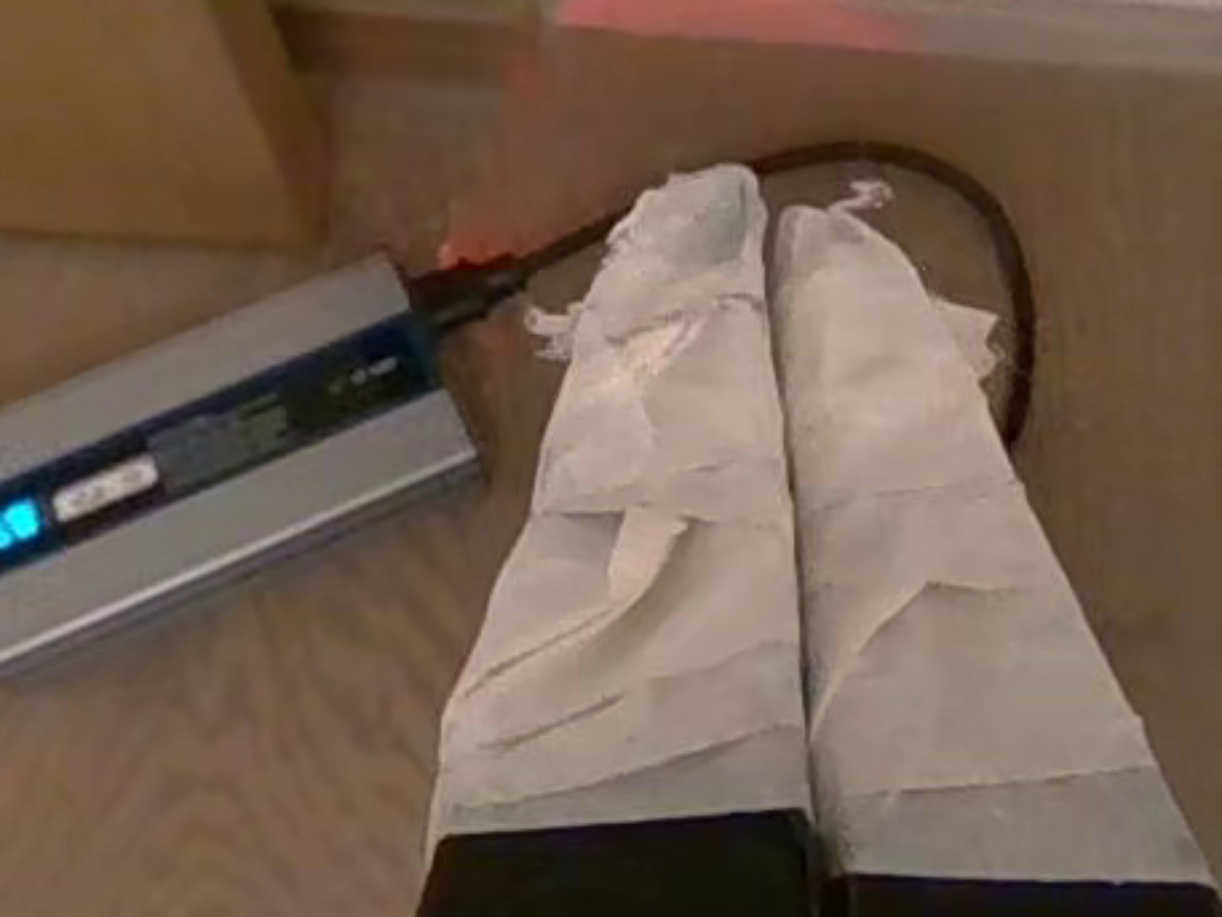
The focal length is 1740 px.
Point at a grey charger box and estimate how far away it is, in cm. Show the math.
Pixel: (276, 429)
Edges: (140, 350), (236, 582)
Span in pixels = √((236 − 140)² + (582 − 350)²) = 251 px
Real span ≈ 10.3 cm
Distance from the camera = focal length × real span / span in pixels = 1740 × 10.3 / 251 = 71.4 cm
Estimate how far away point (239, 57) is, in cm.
60.6
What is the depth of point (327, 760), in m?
0.69
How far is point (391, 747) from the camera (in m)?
0.69
